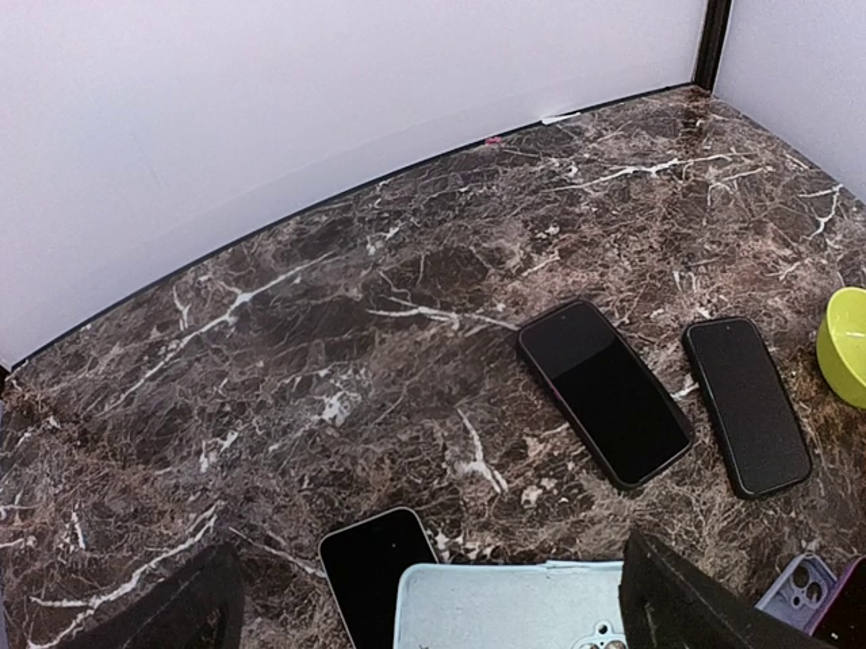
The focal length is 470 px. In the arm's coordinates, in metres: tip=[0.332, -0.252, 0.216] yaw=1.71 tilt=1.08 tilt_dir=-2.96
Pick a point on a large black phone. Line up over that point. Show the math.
Large black phone: pixel (602, 388)
Spot straight below the gripper: (461, 610)
Gap right in the image ~ 0.110 m
Gap up in the image ~ 0.145 m
Image right, in the arm's axes = (cos(yaw), sin(yaw)) = (cos(1.71), sin(1.71)) = (-0.139, 0.990)
Image up, in the arm's axes = (-sin(yaw), cos(yaw)) = (-0.990, -0.139)
Move = gap right * image right + gap up * image up = 0.110 * (-0.139, 0.990) + 0.145 * (-0.990, -0.139) = (-0.159, 0.089) m
New position = tip + move = (0.332, -0.252) + (-0.159, 0.089) = (0.173, -0.163) m
Distance to move = sqrt((-0.159)**2 + 0.089**2) = 0.182 m
Lined up before moving (within 0.02 m)? 0.182 >= 0.02, so no
